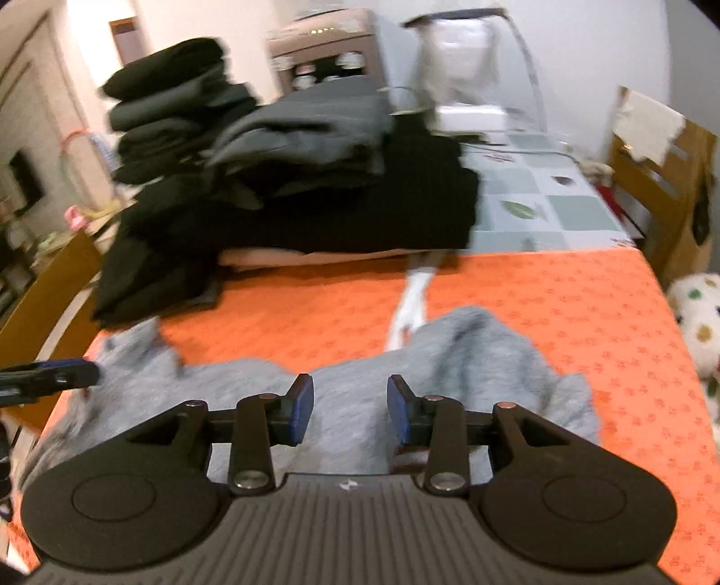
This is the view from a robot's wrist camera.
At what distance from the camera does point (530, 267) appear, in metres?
roughly 0.337 metres

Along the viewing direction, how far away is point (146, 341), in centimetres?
roughly 32.2 centimetres

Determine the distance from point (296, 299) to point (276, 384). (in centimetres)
roughly 14.7 centimetres

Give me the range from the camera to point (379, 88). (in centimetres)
roughly 40.2 centimetres

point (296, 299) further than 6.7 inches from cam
yep

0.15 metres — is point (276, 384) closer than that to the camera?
nope

